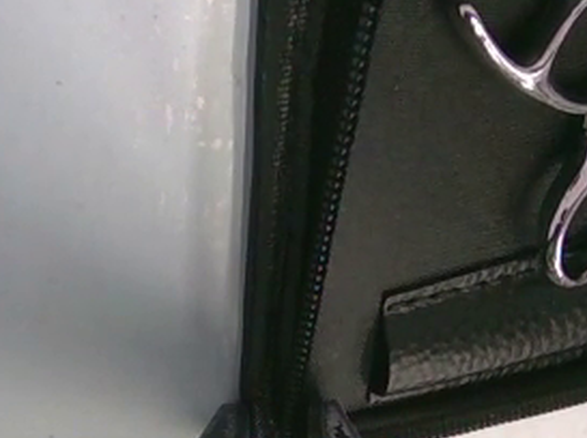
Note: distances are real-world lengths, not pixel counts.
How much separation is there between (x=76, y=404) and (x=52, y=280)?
23 millimetres

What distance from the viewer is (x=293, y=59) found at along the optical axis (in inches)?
4.45

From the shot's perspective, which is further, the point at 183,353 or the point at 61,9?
the point at 183,353

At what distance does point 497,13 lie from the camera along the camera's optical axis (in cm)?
12.2

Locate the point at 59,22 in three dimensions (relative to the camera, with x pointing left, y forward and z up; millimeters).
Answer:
(28, 103, 23)

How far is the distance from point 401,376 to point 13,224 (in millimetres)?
69

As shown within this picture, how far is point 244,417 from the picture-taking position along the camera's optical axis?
132 mm

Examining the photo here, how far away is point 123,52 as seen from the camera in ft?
0.355

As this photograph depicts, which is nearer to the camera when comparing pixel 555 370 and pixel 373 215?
pixel 373 215

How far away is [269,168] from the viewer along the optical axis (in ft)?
0.389

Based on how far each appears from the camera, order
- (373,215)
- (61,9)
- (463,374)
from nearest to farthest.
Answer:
(61,9) → (373,215) → (463,374)

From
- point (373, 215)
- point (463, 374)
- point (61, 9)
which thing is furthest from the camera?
point (463, 374)

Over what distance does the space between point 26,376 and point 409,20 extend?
75 millimetres

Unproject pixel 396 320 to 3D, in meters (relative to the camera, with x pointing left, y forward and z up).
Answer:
(-0.017, 0.138, -0.017)

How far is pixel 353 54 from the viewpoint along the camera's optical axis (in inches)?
4.46

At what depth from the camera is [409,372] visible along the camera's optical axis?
0.467ft

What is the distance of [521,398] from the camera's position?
16.1cm

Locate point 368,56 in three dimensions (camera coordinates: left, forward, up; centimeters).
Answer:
(-1.0, 11.5, 2.1)

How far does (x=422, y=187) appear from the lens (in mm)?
131

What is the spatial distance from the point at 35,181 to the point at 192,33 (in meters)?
0.028
